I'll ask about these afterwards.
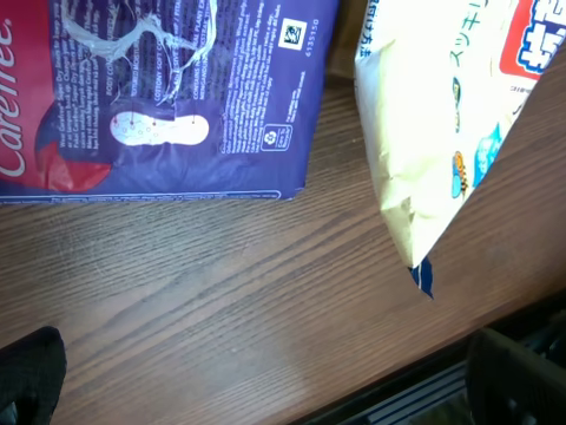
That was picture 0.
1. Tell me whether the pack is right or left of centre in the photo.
left
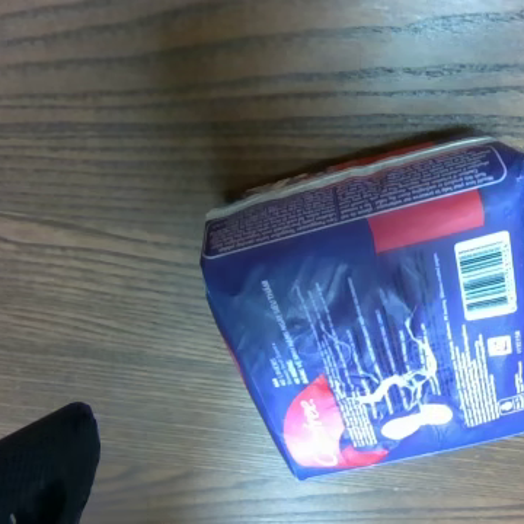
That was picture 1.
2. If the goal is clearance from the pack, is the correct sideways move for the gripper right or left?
left
